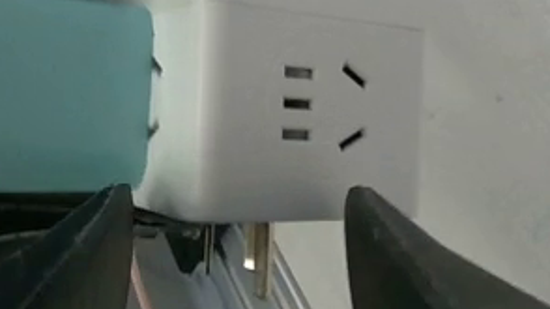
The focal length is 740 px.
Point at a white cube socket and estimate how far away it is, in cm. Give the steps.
Position in the image: (287, 92)
Opposite edges: (158, 73), (421, 73)
Apparent size = 421 - 158 = 263 px
Physical size ≈ 5.7 cm
Distance = focal length · physical size / apparent size = 740 · 5.7 / 263 = 16.0 cm
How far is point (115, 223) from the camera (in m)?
0.128
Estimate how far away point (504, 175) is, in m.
0.300
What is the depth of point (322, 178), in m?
0.150
